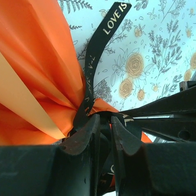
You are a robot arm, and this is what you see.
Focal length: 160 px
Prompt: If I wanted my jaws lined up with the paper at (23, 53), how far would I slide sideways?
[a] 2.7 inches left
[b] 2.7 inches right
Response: [a] 2.7 inches left

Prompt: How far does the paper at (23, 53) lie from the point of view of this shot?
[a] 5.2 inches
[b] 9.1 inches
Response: [a] 5.2 inches

